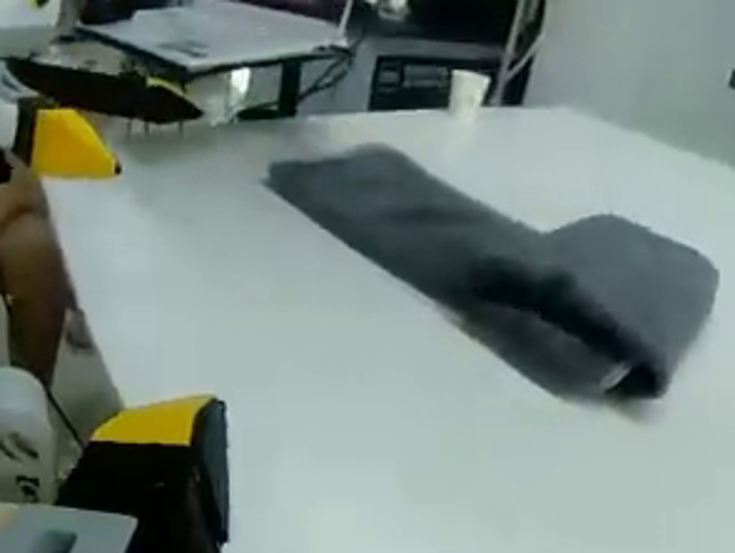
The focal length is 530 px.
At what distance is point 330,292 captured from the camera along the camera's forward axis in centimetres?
39.1

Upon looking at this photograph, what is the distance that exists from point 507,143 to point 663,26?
2.156m

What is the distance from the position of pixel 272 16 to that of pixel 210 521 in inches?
27.96

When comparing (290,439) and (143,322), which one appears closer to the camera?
(290,439)

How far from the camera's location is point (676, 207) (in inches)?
25.88

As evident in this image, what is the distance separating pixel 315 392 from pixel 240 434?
2.15 inches

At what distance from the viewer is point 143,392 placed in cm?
27.7

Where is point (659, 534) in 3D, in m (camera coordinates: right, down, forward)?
(0.135, 0.141, 0.217)

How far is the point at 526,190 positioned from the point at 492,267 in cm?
32.1

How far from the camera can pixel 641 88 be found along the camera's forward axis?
2397 mm

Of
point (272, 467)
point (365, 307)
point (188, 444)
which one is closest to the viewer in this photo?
point (188, 444)

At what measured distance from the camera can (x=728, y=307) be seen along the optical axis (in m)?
0.418

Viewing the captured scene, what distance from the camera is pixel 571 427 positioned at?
0.290 meters

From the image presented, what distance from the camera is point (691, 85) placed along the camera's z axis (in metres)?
2.210

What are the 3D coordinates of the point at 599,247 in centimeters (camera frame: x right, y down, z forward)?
(17.9, -1.9, 38.2)

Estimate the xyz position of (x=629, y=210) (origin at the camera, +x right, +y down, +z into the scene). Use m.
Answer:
(0.338, -0.079, 0.621)

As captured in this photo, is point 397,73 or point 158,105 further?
point 397,73

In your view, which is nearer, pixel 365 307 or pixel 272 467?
pixel 272 467

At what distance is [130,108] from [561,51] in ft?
9.424

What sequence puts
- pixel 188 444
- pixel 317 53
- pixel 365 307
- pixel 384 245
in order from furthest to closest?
pixel 317 53 → pixel 384 245 → pixel 365 307 → pixel 188 444

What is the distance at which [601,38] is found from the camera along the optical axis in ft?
8.010

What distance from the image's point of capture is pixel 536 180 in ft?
2.228

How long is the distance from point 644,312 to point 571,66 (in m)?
2.777
